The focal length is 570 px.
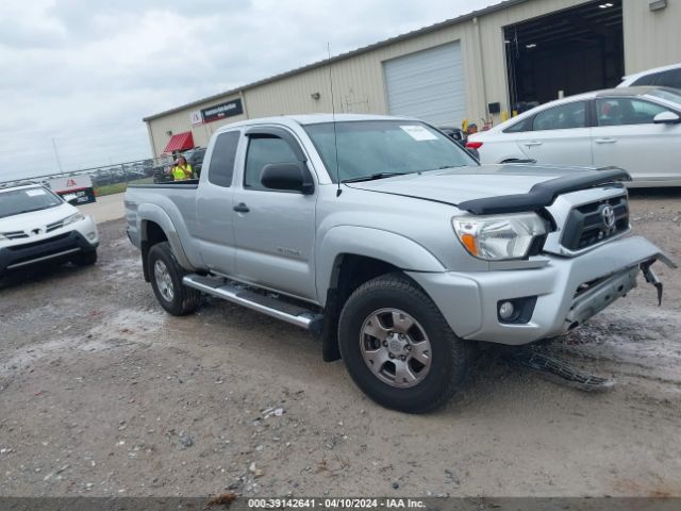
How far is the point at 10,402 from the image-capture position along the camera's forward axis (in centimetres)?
446

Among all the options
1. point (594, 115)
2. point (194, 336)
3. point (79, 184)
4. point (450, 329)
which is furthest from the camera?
point (79, 184)

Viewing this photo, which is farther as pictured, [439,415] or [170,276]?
[170,276]

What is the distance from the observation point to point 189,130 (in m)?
32.4

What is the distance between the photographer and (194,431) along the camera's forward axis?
3.66 meters

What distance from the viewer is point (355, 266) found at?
12.4 ft

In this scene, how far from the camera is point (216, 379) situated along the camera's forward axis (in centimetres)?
440

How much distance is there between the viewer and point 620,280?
3.42 m

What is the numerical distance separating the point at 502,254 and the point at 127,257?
28.2 ft

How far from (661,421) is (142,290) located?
6.36 meters

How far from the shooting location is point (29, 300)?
26.0 feet

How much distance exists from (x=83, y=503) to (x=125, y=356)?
88.2 inches

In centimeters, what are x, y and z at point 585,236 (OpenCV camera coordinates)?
(141, -11, 330)

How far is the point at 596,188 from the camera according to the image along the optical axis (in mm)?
3467

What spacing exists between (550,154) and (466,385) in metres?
5.84

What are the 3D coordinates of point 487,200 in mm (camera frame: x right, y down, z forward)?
(768, -286, 2994)

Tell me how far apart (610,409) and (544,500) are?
97 centimetres

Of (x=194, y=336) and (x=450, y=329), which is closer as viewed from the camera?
(x=450, y=329)

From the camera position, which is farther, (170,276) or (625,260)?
(170,276)

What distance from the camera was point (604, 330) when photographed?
447cm

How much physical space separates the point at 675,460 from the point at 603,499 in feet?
1.71

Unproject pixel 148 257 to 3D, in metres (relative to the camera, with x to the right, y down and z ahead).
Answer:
(-2.10, 0.02, 6.28)

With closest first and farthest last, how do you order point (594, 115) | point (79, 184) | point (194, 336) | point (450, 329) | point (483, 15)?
point (450, 329) → point (194, 336) → point (594, 115) → point (483, 15) → point (79, 184)
